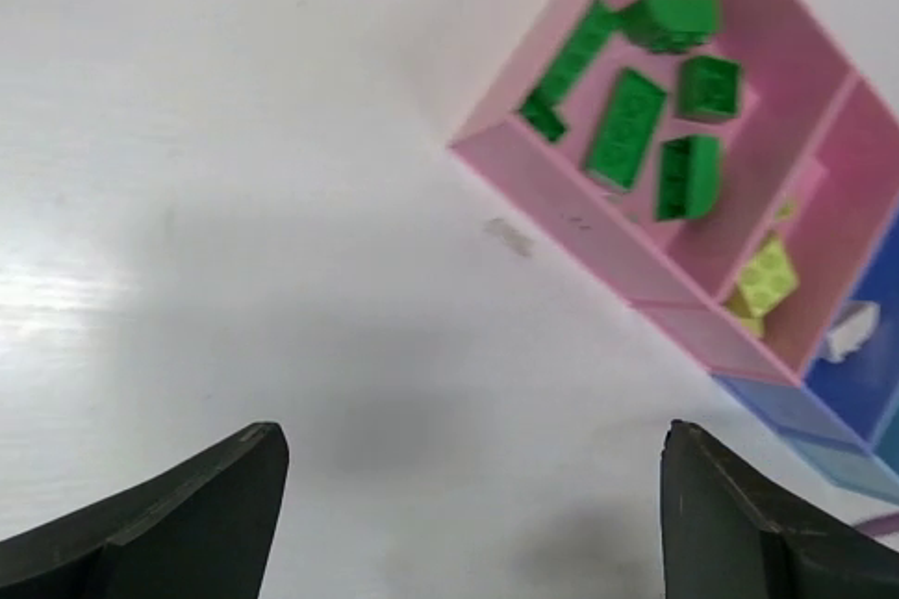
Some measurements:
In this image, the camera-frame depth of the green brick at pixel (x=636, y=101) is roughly 0.41 m.
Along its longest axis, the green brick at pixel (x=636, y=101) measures 0.07 m.
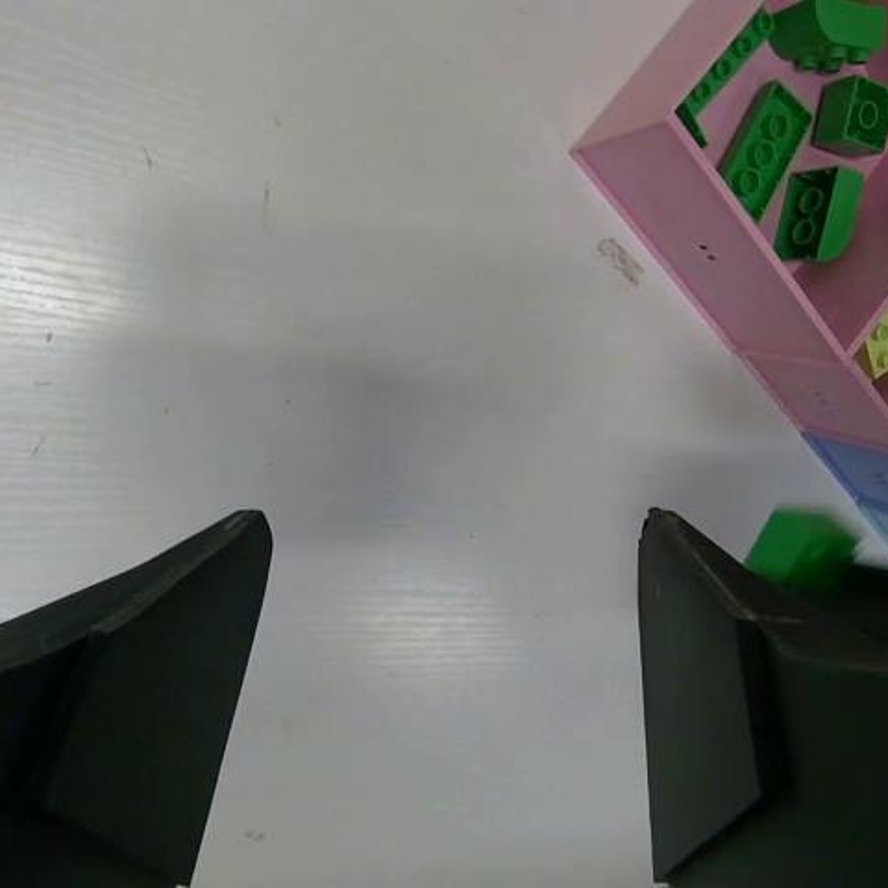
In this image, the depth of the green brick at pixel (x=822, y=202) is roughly 0.37 m.
